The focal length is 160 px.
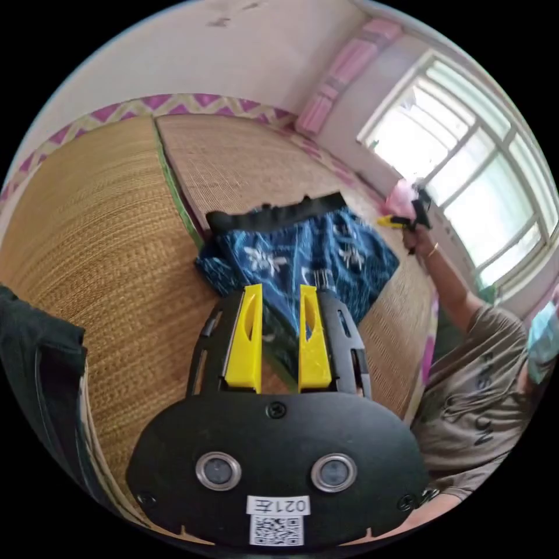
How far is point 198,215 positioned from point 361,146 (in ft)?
5.421

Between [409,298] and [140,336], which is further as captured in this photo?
[409,298]

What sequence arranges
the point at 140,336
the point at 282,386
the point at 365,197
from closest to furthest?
1. the point at 140,336
2. the point at 282,386
3. the point at 365,197

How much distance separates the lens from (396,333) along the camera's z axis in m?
0.374

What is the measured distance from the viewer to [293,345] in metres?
0.220

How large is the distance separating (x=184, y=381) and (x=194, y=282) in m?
0.138

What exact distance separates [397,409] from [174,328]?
0.489m

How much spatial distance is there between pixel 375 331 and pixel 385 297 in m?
0.141

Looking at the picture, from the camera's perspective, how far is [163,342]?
0.169 metres

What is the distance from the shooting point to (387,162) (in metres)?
1.037

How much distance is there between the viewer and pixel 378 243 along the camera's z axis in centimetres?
46.6

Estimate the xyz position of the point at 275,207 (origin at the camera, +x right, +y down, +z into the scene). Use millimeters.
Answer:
(-16, -196, 394)

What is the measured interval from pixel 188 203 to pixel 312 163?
2.779 ft

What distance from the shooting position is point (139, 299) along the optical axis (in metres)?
0.175

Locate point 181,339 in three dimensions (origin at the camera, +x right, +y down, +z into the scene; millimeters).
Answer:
(-129, 70, 182)

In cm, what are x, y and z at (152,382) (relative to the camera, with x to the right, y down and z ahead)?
(-15.7, 11.9, 14.0)

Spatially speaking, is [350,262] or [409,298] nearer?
[350,262]

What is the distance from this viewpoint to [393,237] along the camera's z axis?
736 millimetres

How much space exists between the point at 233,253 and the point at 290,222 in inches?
8.13

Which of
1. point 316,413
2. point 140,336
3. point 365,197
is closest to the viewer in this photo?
point 316,413

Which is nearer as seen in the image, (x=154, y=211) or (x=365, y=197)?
(x=154, y=211)

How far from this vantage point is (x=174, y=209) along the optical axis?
0.269 m

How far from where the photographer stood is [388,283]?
46.9 centimetres
